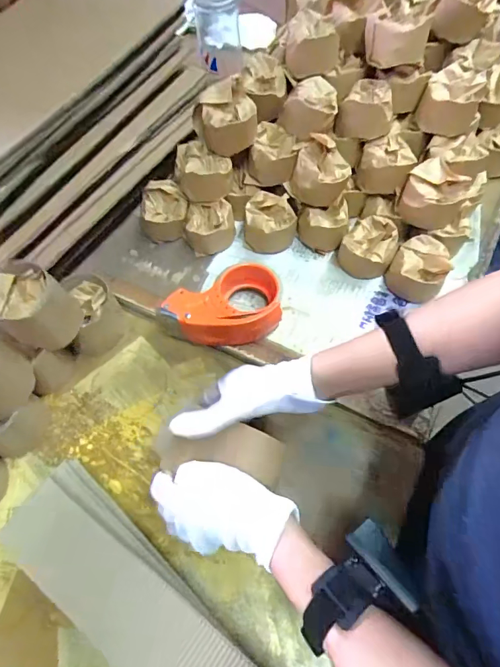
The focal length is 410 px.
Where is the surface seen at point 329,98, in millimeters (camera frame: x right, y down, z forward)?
(110, -328, 577)

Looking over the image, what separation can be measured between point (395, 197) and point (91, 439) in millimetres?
531

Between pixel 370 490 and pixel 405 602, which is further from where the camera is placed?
pixel 370 490

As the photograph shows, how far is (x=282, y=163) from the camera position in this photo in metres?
0.593

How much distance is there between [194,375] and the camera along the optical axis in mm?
542

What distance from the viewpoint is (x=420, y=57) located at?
57.4cm

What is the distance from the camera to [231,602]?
42.2 cm

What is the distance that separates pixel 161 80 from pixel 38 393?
1.683ft

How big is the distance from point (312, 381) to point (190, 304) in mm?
203

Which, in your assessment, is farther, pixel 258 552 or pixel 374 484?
pixel 374 484

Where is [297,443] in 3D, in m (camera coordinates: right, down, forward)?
(0.057, 0.132, 0.499)

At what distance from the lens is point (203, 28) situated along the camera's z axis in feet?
3.125

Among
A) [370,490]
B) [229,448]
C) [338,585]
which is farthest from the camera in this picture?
[370,490]

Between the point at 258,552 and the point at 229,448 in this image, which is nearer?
the point at 258,552

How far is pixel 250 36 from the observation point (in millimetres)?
963

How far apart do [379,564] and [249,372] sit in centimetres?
21.1

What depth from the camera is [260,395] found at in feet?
1.337

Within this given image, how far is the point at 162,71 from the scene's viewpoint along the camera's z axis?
65.3cm

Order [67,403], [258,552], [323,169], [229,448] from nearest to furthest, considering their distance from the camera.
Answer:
1. [258,552]
2. [229,448]
3. [67,403]
4. [323,169]

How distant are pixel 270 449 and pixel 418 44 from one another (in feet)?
1.868

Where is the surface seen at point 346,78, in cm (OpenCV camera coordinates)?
(14.0, -36.8, 59.6)

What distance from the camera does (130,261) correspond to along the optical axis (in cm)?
63.7

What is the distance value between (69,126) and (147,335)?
293 millimetres
